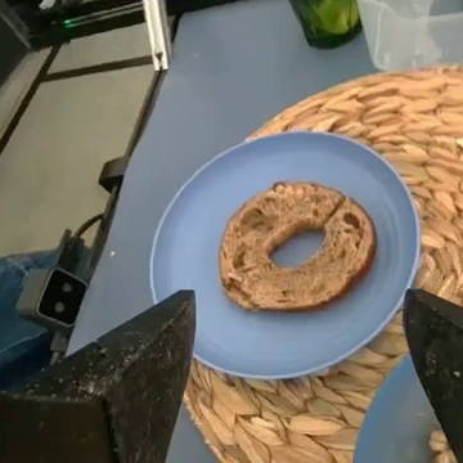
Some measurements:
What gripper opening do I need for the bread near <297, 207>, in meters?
About 0.11m.
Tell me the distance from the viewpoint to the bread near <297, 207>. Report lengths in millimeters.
About 308mm.
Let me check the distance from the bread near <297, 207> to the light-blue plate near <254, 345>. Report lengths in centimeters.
About 10cm.
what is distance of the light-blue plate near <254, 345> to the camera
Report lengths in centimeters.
About 28cm.
